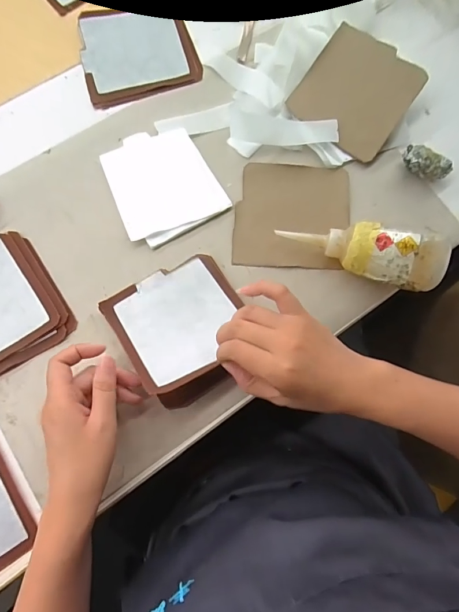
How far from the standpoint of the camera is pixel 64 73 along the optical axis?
17.45 inches

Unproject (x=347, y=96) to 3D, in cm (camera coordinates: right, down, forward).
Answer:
(14.3, -25.4, 44.3)

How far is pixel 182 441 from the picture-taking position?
372 millimetres

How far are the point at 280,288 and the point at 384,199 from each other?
8.44 inches

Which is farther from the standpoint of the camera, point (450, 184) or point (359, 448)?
point (359, 448)

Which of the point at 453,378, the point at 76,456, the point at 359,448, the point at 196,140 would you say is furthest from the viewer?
the point at 453,378

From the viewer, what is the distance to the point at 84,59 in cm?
44.5

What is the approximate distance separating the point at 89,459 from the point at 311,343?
203 millimetres

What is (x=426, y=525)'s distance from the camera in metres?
0.266

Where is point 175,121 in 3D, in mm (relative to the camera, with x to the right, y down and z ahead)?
(-64, -220, 435)

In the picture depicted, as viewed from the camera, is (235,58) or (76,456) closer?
(76,456)

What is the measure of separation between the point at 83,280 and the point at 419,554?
1.234ft

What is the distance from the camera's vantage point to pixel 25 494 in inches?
13.66

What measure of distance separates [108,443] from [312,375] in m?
0.178

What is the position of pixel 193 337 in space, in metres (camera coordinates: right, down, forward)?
(-0.037, 0.032, 0.369)

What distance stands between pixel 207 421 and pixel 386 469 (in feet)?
0.897

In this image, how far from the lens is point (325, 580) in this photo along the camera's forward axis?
22.1cm

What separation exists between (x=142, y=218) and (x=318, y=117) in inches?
9.73

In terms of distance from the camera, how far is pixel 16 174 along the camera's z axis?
1.377 feet

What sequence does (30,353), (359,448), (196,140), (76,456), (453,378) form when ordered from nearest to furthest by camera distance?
1. (76,456)
2. (30,353)
3. (196,140)
4. (359,448)
5. (453,378)

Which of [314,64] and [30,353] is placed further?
[314,64]

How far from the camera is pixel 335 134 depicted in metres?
0.429

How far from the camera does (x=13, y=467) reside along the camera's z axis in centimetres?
35.4
